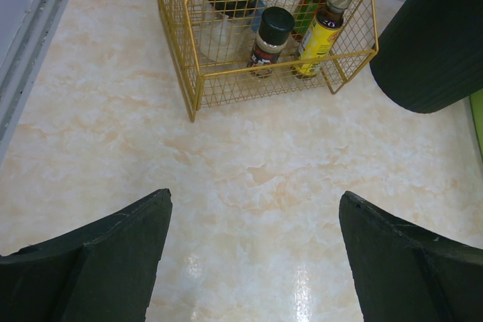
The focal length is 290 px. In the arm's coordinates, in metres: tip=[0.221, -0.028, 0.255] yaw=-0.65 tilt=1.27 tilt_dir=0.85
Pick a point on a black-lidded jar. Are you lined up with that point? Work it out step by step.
Black-lidded jar: pixel (278, 20)
Where the gripper would land if lowered straight down: (207, 248)
Offset right in the picture ≈ 0.053 m
Offset up in the picture ≈ 0.246 m
Picture right, in the arm's axes = (cos(yaw), sin(yaw)) = (cos(-0.65), sin(-0.65)) = (0.796, -0.605)
Picture up, in the arm's axes = (-sin(yaw), cos(yaw)) = (0.605, 0.796)
Move = offset right × picture right + offset up × picture up = 0.053 × (0.796, -0.605) + 0.246 × (0.605, 0.796) = (0.191, 0.164) m
Target = tip + move = (0.221, -0.028) + (0.191, 0.164) = (0.412, 0.136) m
Distance to move = √(0.191² + 0.164²) = 0.252 m
Lined up (within 0.02 m)? 0.252 ≥ 0.02, so no
